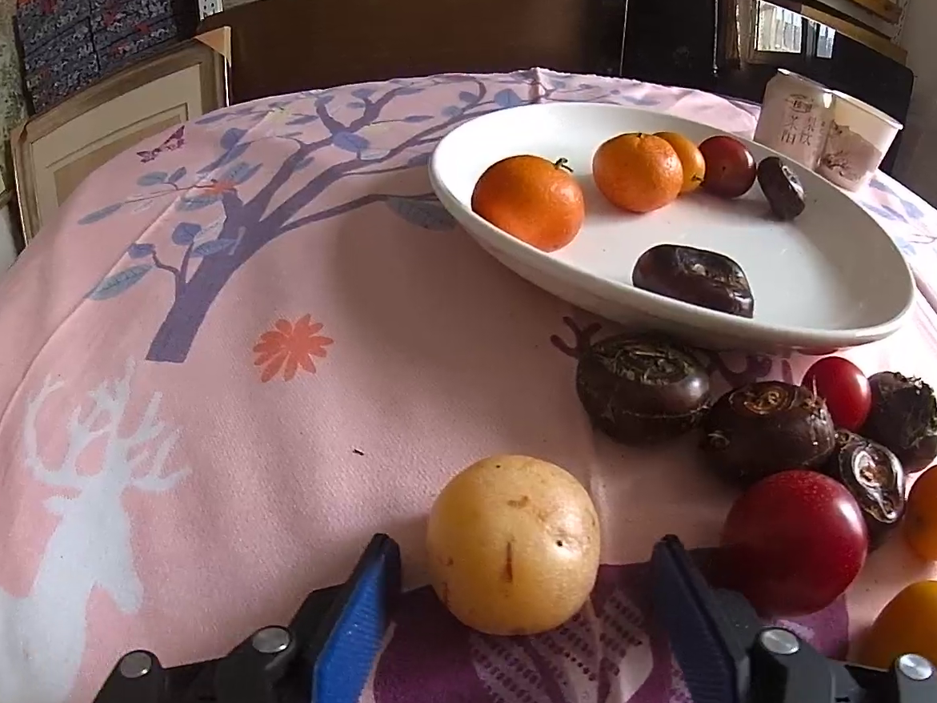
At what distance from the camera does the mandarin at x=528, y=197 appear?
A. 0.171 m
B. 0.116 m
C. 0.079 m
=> A.
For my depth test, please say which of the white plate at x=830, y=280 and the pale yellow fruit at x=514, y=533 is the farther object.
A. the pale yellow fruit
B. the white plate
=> B.
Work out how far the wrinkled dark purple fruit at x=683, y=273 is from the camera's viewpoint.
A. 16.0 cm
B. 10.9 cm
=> A.
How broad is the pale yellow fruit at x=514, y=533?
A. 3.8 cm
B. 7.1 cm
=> A.
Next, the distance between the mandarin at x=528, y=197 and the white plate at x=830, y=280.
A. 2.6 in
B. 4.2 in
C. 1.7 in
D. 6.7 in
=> D.
